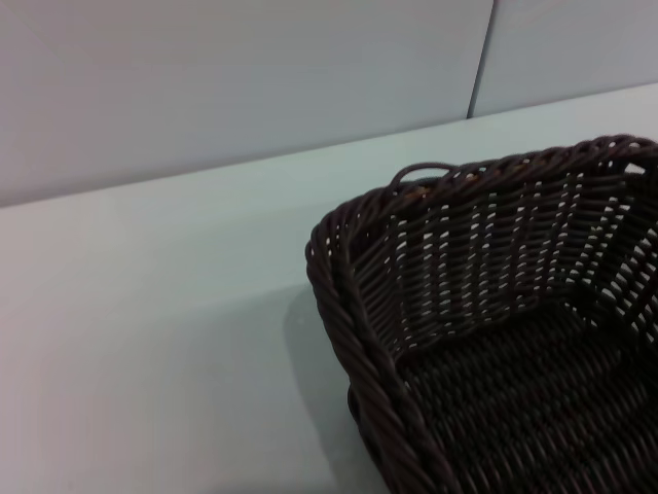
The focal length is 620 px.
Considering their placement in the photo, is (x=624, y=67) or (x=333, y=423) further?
(x=624, y=67)

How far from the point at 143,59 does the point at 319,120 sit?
15.3 cm

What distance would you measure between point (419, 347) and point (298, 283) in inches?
3.69

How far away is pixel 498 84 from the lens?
1.742 ft

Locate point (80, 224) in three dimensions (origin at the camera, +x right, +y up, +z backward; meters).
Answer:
(-0.176, 0.018, -0.459)

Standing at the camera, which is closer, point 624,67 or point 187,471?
point 187,471

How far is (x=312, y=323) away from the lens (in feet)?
1.327

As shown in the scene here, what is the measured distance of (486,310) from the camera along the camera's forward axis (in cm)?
39.4

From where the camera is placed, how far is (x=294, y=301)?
0.416m

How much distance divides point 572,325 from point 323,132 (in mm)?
249

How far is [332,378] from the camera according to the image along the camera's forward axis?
378 millimetres

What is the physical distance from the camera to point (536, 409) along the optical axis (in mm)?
358

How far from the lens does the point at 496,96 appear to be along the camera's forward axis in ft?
1.776

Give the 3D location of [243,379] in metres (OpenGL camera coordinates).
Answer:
(-0.047, -0.078, -0.375)

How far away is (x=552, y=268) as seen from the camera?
398 millimetres

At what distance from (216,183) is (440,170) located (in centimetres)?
17.8

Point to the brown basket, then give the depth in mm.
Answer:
(483, 310), 392 mm

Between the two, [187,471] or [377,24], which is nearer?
[187,471]
